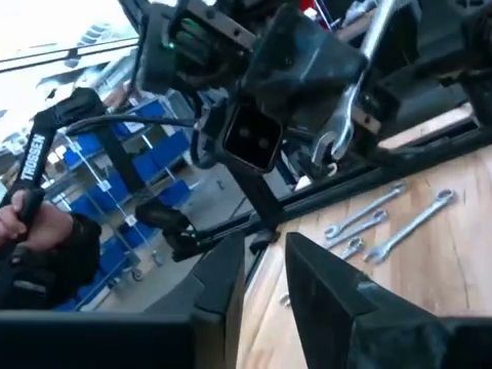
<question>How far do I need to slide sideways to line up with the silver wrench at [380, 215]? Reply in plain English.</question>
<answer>Measured sideways from the fingers, the position of the silver wrench at [380, 215] is 175 millimetres to the right.</answer>
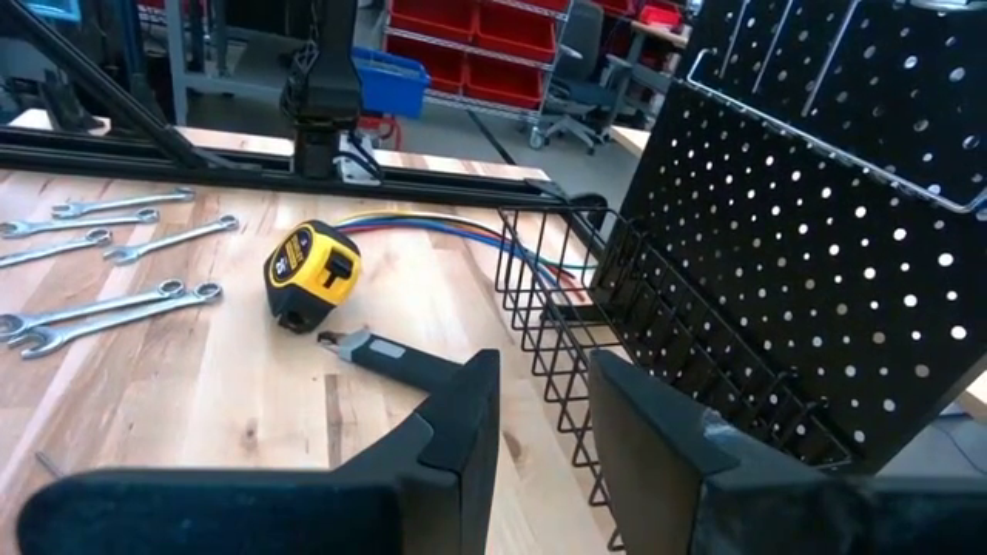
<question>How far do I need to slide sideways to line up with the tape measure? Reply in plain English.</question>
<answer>Measured sideways from the fingers, the position of the tape measure is 160 millimetres to the left.</answer>
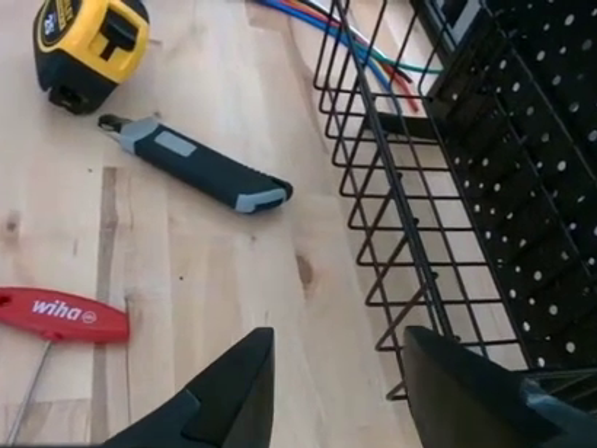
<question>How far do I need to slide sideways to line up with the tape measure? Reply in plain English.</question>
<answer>Measured sideways from the fingers, the position of the tape measure is 142 millimetres to the left.</answer>
